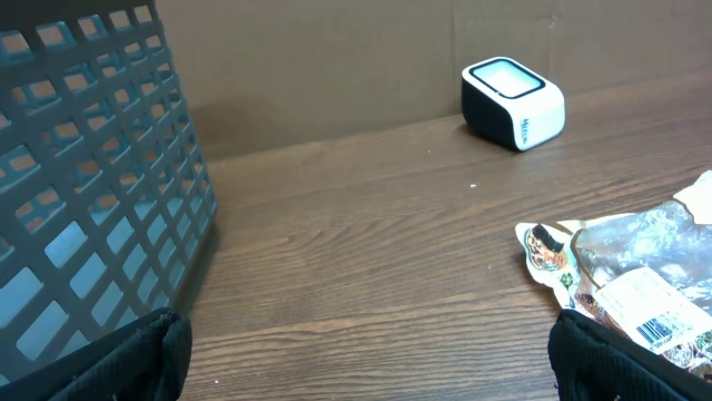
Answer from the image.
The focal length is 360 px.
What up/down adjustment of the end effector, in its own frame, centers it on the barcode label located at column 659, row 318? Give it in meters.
down: 0.086 m
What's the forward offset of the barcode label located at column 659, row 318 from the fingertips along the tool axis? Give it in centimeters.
9.3 cm
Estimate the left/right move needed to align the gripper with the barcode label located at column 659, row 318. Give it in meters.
right: 0.183 m
